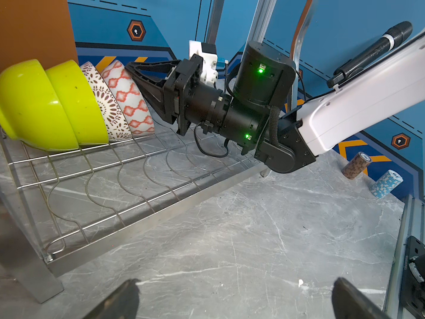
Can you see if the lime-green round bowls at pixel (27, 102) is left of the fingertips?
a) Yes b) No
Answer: a) Yes
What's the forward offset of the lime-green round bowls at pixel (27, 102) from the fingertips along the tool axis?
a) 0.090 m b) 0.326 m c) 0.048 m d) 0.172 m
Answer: d) 0.172 m
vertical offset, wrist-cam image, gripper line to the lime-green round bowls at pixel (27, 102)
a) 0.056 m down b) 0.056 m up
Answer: b) 0.056 m up
